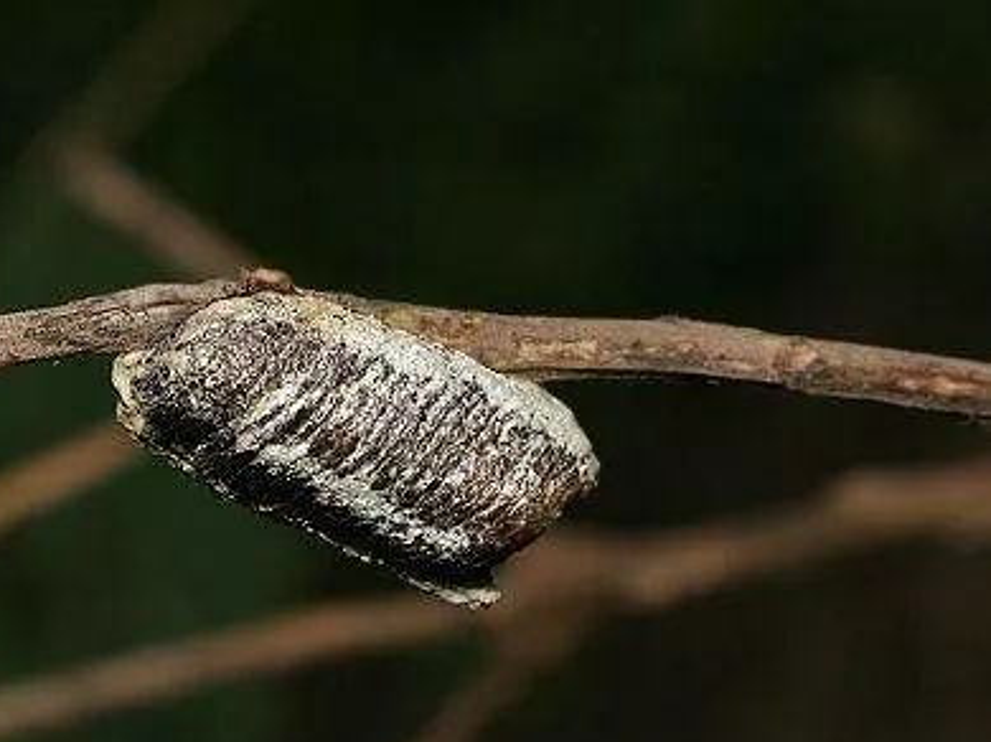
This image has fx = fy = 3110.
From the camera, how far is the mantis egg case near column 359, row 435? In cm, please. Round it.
15
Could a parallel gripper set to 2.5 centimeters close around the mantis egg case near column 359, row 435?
Yes
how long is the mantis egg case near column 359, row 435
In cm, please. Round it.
2
